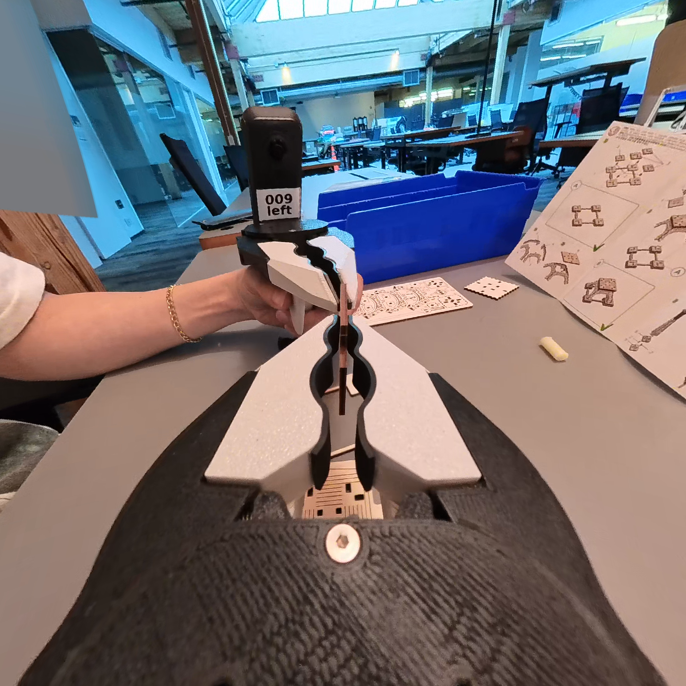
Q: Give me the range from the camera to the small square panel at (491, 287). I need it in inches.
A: around 14.5 in
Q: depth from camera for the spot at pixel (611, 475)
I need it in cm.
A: around 16.9 cm
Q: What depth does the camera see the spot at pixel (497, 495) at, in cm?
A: around 6.1 cm
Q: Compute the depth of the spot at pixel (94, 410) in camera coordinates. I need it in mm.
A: around 269 mm
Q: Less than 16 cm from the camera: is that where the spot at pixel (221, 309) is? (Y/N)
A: N
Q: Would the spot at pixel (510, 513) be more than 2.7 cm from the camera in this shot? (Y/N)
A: Y
